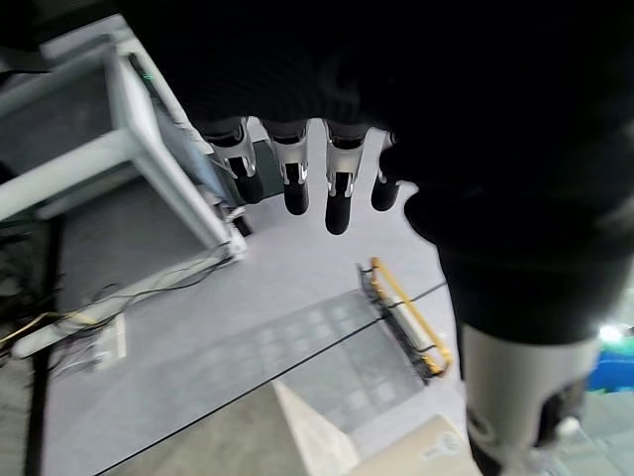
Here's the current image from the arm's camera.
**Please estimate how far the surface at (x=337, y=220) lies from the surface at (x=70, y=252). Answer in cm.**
131.7 cm

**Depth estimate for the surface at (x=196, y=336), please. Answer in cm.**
85.6 cm

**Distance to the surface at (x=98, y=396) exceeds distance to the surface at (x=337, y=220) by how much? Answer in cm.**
62.1 cm

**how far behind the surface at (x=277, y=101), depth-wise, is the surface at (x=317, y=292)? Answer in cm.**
80.5 cm

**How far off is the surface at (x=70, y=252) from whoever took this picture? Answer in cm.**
111.8 cm

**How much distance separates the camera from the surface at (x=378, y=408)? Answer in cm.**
68.4 cm

